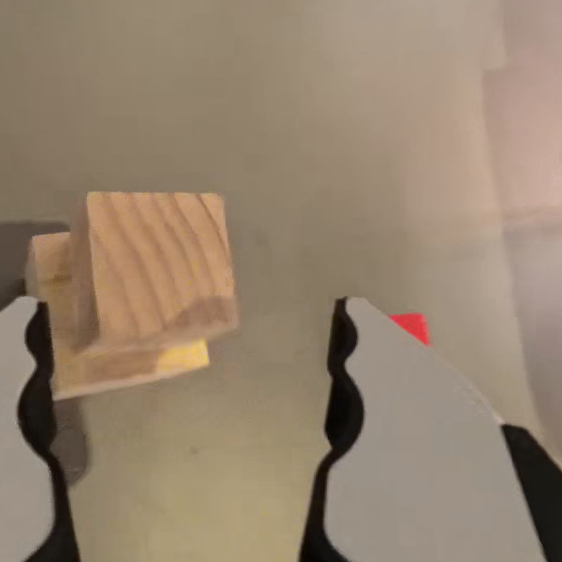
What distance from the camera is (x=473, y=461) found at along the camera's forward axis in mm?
86

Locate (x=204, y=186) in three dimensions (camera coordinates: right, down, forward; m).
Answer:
(-0.037, -0.041, 0.267)

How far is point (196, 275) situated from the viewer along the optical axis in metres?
0.158

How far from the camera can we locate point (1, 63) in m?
0.237

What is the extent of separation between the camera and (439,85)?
350mm

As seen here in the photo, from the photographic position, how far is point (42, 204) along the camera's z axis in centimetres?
23.1

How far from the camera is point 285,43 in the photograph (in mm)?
308

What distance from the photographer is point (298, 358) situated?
268 millimetres

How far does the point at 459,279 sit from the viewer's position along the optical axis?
32.3 centimetres

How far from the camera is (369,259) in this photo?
30.0 cm
